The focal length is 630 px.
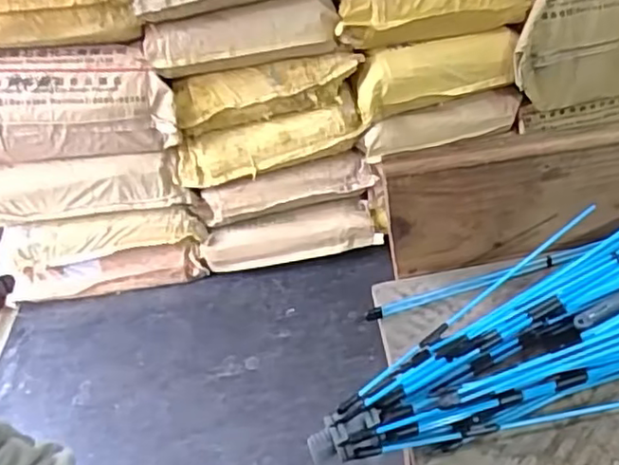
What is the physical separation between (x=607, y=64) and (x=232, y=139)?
0.881 meters

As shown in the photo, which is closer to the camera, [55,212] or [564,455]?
[564,455]

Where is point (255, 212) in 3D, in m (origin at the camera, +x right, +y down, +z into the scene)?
(-0.118, -0.053, 1.513)

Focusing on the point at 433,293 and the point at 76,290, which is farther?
the point at 76,290

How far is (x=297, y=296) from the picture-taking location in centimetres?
152.9

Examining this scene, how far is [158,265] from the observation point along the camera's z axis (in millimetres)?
1574

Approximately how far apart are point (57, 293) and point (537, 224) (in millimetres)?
1349

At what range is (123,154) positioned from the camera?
141.4 cm

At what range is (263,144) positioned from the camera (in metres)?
1.437

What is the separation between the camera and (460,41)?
1332mm

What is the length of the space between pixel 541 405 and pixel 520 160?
0.499 ft

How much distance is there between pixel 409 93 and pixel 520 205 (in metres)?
0.965

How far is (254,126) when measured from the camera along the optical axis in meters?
1.415

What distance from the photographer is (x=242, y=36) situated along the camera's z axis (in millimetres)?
1290

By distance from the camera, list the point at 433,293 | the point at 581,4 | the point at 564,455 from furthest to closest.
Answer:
the point at 581,4, the point at 433,293, the point at 564,455

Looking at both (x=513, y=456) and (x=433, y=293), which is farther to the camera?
(x=433, y=293)

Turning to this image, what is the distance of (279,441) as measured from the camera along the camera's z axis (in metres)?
1.253

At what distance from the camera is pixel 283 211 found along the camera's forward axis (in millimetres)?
1518

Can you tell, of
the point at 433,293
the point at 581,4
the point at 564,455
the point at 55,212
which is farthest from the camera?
the point at 55,212

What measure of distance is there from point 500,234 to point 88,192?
1158 millimetres

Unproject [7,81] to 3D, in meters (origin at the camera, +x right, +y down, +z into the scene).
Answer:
(-0.566, -0.295, 1.285)

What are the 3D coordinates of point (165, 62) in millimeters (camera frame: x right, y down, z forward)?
(-288, -350, 1311)

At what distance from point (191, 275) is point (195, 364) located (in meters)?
0.243
